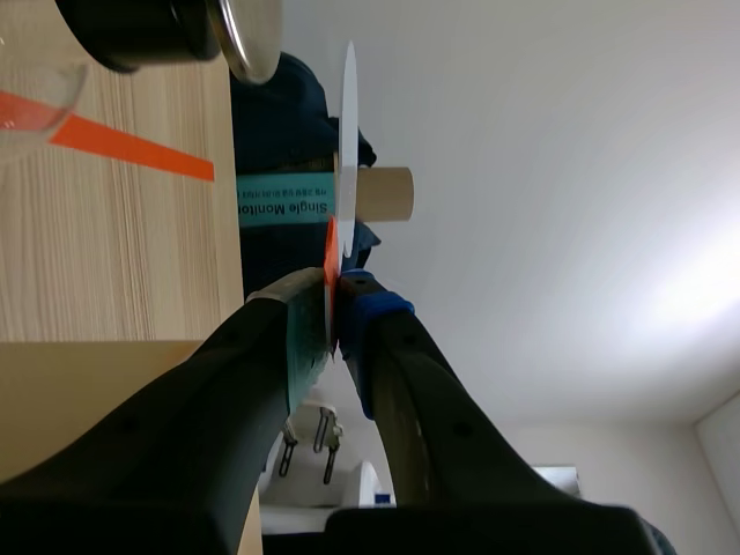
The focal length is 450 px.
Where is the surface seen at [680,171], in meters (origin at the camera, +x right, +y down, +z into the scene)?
(0.739, -0.251, 1.089)

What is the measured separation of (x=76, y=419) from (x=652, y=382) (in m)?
2.201

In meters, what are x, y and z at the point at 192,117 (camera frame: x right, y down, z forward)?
(-0.167, -0.142, 0.405)

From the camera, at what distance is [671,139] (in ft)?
3.361

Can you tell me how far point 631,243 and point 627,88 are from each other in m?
0.498

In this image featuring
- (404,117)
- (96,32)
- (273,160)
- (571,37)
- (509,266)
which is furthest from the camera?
(509,266)

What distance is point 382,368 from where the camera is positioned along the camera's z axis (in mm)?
93

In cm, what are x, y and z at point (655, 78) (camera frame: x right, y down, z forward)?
(57.3, -40.6, 92.0)

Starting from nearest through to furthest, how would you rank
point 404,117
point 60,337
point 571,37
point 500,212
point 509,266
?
point 60,337 < point 571,37 < point 404,117 < point 500,212 < point 509,266

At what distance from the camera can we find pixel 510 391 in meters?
2.013

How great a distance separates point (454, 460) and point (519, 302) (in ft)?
5.027

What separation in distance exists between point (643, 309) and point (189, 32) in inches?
67.28

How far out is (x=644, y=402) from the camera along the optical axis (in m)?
2.052

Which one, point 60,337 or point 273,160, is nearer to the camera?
point 60,337

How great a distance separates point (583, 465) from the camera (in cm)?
219.4

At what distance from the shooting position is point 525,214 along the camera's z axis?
3.982 ft

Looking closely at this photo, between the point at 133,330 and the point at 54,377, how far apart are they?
0.485ft

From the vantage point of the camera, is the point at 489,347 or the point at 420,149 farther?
the point at 489,347

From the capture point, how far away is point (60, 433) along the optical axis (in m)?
0.133

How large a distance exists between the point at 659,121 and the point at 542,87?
0.290 m

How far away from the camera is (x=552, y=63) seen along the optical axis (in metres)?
0.905

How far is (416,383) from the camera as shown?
0.077m

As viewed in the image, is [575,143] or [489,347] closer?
[575,143]
